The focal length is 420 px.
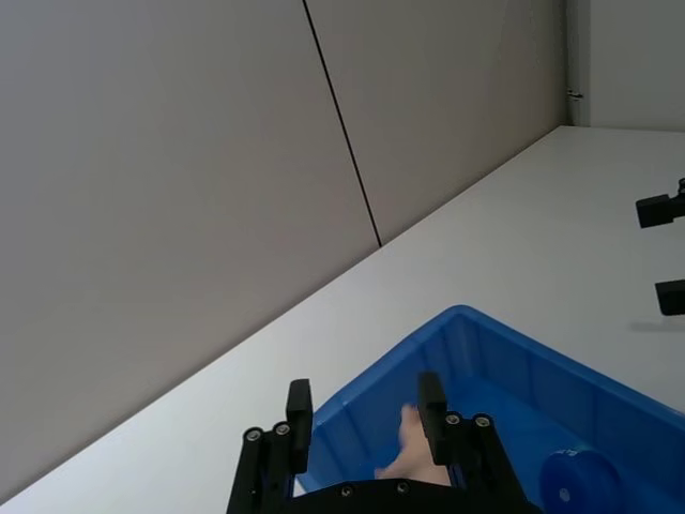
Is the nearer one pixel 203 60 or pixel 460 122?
pixel 203 60

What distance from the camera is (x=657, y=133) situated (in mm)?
605

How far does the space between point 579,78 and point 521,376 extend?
0.56 m

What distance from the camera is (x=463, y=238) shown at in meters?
0.53

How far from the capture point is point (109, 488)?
0.36 metres

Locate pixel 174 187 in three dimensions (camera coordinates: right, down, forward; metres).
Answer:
(-0.164, -0.061, 0.408)

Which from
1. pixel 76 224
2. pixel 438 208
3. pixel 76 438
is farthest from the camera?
pixel 438 208

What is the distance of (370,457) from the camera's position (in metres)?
0.31

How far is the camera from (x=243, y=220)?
45.5 centimetres

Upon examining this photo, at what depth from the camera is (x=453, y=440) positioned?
0.485ft

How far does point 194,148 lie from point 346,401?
0.28 meters

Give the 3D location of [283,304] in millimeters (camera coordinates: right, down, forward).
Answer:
(-74, 65, 511)

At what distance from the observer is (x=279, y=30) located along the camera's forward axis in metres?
0.42

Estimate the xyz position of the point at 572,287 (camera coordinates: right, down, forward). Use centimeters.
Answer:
(22.4, 3.6, 41.2)

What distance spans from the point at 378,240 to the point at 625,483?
0.38 meters

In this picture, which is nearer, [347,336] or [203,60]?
[203,60]

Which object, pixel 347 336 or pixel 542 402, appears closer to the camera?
pixel 542 402

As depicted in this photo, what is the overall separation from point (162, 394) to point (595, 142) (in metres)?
0.69

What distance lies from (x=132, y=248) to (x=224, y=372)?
157 millimetres

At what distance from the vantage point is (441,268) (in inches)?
19.39

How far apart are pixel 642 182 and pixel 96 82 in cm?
60.7

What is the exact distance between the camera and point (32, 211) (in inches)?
13.76

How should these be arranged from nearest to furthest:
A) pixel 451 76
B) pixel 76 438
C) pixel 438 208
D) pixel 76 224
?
pixel 76 224 → pixel 76 438 → pixel 451 76 → pixel 438 208
